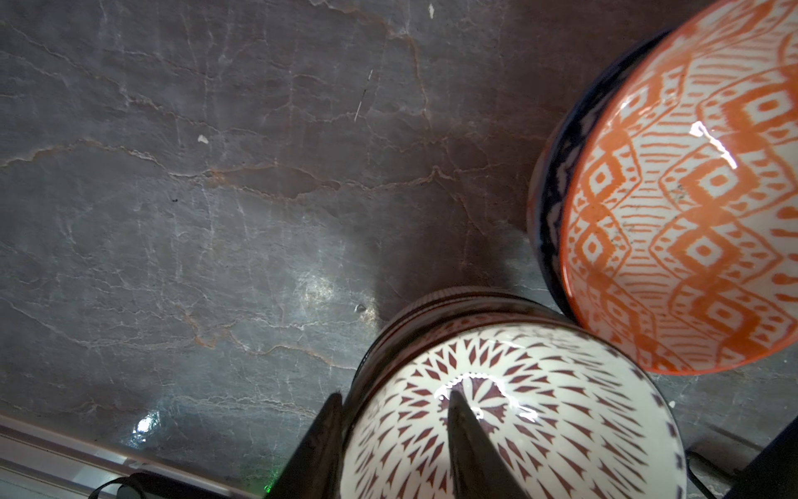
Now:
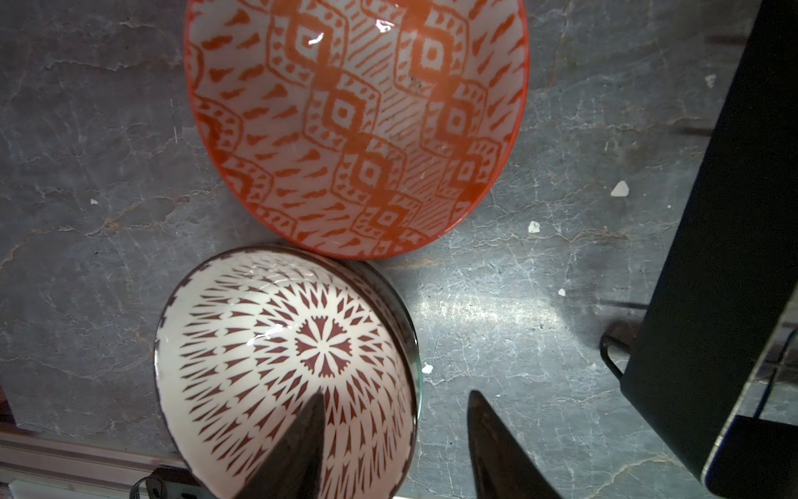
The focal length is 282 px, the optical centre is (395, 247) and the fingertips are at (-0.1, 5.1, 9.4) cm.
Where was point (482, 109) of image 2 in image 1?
[761, 267]
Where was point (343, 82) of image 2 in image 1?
[621, 151]
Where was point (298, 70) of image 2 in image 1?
[602, 120]
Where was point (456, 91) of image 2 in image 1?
[720, 226]
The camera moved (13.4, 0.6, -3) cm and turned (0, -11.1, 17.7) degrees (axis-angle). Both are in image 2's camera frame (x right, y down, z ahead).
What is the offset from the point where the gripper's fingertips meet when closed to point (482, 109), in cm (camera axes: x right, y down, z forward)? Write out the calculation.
Same point in image 1: (761, 267)
Lens distortion: small
Corrected for the turn = (761, 267) rotated by (0, 11.1, -17.7) degrees = (942, 111)
Parallax in x = 942 - 482 = 460 px
Pixels from centre = 942 - 395 = 547 px
Depth = (focal length × move right - pixels from centre × move ahead) / parallax = (282 × 13.4 - 547 × (-3)) / 460 = (3778.8 - (-1641)) / 460 = 5419.8 / 460 = 11.8 cm
Right of the camera ≈ 3.6 cm
Down from the camera ≈ -5.4 cm
From the fingertips = (right, down, depth) - fingertips = (3.6, -5.4, 11.8) - (-0.1, 5.1, 9.4) = (3.7, -10.5, 2.4) cm
Is that point where the fingertips would close? no
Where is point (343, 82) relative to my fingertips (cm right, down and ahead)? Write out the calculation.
Same point in image 1: (621, 151)
Lens distortion: small
Corrected for the turn = (621, 151) rotated by (0, 11.1, -17.7) degrees = (676, 47)
Parallax in x = 676 - 343 = 333 px
Pixels from centre = 676 - 395 = 281 px
Depth = (focal length × move right - pixels from centre × move ahead) / parallax = (282 × 13.4 - 281 × (-3)) / 333 = (3778.8 - (-843)) / 333 = 4621.8 / 333 = 13.9 cm
Right of the camera ≈ -2.6 cm
Down from the camera ≈ -7.7 cm
From the fingertips = (right, down, depth) - fingertips = (-2.6, -7.7, 13.9) - (-0.1, 5.1, 9.4) = (-2.5, -12.8, 4.5) cm
Is that point where the fingertips would close? no
